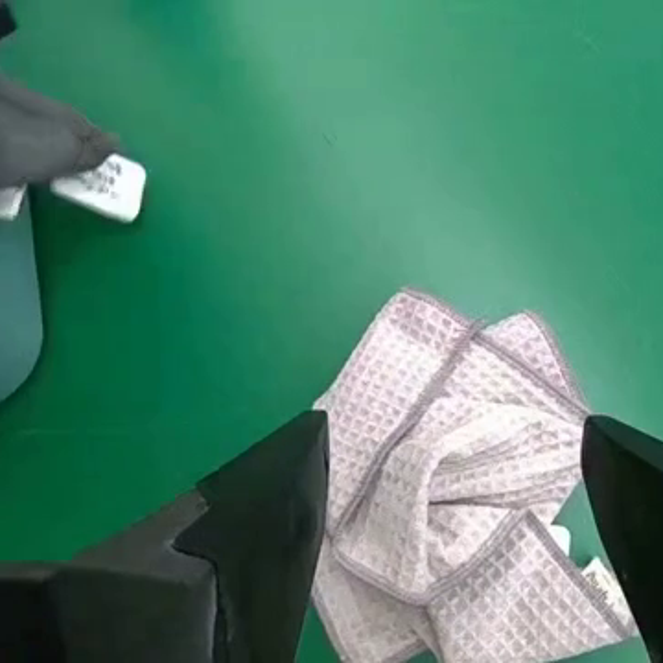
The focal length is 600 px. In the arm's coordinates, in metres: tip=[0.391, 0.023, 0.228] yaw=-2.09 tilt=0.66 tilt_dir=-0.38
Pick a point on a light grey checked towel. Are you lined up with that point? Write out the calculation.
Light grey checked towel: pixel (446, 579)
Going straight down, the gripper lands at: (467, 486)
Offset right in the picture ≈ -0.010 m
Offset up in the picture ≈ -0.040 m
Picture right, in the arm's axes = (cos(yaw), sin(yaw)) = (cos(-2.09), sin(-2.09)) = (-0.496, -0.868)
Picture up, in the arm's axes = (-sin(yaw), cos(yaw)) = (0.868, -0.496)
Move = offset right * picture right + offset up * picture up = -0.010 * (-0.496, -0.868) + (-0.040) * (0.868, -0.496) = (-0.030, 0.029) m
New position = tip + move = (0.391, 0.023) + (-0.030, 0.029) = (0.361, 0.052) m
Length of the move = sqrt((-0.030)^2 + 0.029^2) = 0.042 m
Lined up (within 0.02 m)? 0.042 >= 0.02, so no
